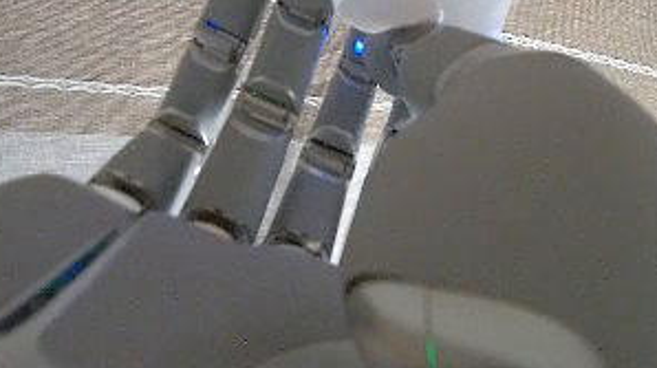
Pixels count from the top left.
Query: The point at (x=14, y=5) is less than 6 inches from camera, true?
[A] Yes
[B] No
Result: B
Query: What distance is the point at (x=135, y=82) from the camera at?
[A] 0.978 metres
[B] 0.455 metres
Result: B
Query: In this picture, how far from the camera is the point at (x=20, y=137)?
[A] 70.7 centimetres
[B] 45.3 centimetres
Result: B
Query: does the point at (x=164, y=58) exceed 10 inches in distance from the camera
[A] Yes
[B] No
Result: A
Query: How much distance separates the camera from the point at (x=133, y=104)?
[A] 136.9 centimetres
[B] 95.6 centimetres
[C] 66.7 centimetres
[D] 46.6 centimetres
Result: D
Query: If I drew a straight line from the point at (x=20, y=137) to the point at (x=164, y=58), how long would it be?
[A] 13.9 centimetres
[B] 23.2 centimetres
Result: A
